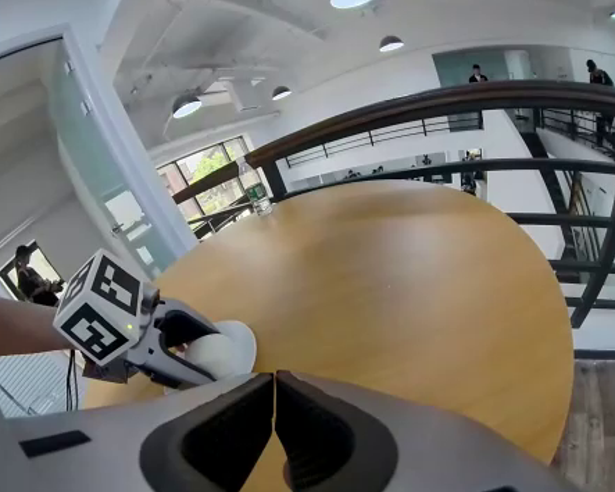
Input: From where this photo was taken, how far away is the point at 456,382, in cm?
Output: The z-distance from the camera to the point at 456,382 is 15.1 cm.
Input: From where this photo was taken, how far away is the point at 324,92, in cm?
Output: The z-distance from the camera to the point at 324,92 is 565.7 cm.
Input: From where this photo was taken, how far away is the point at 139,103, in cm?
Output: The z-distance from the camera to the point at 139,103 is 304.9 cm.
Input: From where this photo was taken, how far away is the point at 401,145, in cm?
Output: The z-distance from the camera to the point at 401,145 is 537.9 cm.
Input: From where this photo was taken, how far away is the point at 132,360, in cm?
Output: The z-distance from the camera to the point at 132,360 is 13.8 cm.
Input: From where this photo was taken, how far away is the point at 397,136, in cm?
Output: The z-distance from the camera to the point at 397,136 is 541.7 cm.
